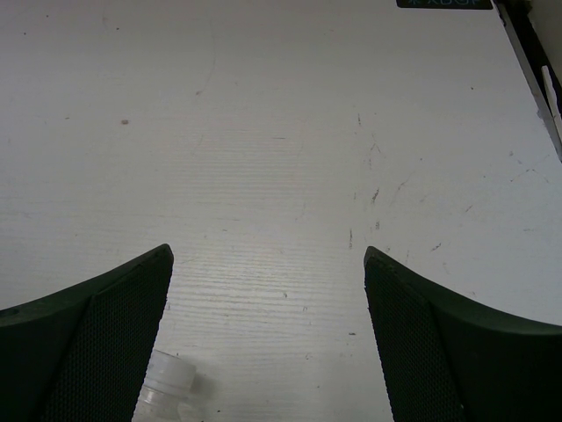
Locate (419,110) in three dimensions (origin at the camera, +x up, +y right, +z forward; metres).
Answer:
(0.099, 0.129, 0.321)

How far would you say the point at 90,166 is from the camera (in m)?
0.292

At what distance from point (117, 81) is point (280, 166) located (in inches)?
7.59

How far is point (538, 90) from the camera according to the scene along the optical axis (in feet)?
1.132

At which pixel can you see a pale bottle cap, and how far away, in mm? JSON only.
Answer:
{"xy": [169, 387], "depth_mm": 175}

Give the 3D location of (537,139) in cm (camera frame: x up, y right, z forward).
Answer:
(6.9, 23.1, 30.6)

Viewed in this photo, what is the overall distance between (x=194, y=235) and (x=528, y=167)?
28.5cm

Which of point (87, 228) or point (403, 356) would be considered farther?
point (87, 228)

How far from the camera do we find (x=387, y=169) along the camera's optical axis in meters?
0.290

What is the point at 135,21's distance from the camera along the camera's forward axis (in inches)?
15.00

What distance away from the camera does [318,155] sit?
11.68 inches

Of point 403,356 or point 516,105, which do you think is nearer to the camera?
point 403,356

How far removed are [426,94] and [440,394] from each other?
317 mm

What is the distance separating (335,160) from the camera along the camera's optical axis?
0.294 meters

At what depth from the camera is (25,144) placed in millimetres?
303

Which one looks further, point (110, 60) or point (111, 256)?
point (110, 60)

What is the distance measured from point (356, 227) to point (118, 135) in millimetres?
223

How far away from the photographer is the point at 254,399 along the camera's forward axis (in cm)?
21.1
